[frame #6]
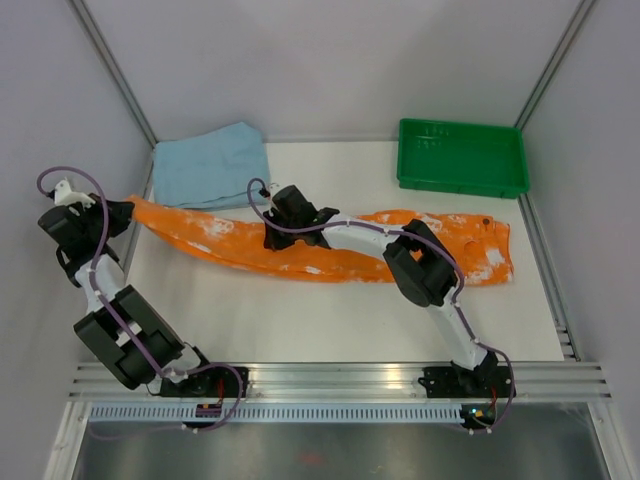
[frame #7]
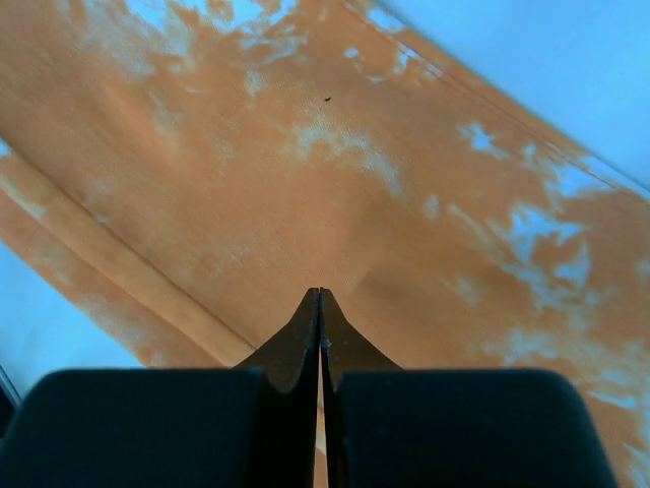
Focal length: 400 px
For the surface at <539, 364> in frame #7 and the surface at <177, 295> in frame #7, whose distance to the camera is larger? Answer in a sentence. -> The surface at <177, 295> in frame #7 is the farther one.
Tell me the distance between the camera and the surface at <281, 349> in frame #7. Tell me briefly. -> Around 3.6 inches.
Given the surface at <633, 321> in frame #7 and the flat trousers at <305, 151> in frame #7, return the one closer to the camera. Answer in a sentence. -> The surface at <633, 321> in frame #7 is closer to the camera.
